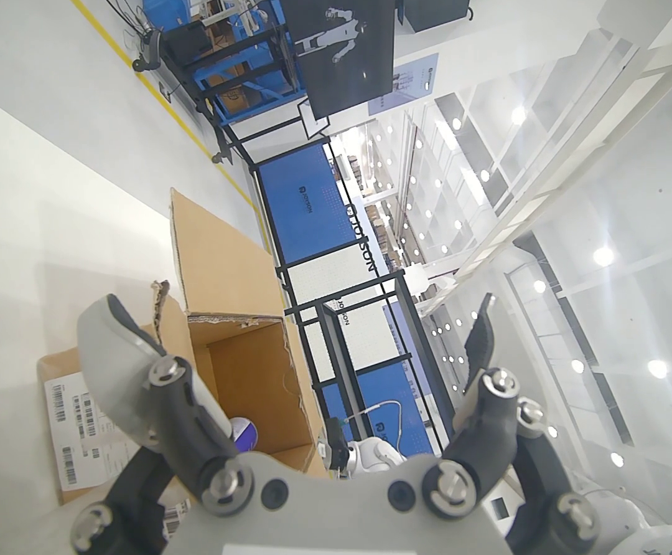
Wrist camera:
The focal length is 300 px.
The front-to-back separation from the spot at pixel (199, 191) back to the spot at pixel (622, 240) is 1.78 m.
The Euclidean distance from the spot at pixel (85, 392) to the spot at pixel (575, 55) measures 5.88 m.
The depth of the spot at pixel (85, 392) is 0.24 m.
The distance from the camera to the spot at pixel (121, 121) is 1.60 m.
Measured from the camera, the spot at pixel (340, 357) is 1.23 m away.
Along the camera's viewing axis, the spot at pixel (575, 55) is 3.79 m out.
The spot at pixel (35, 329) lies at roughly 0.27 m from the camera.
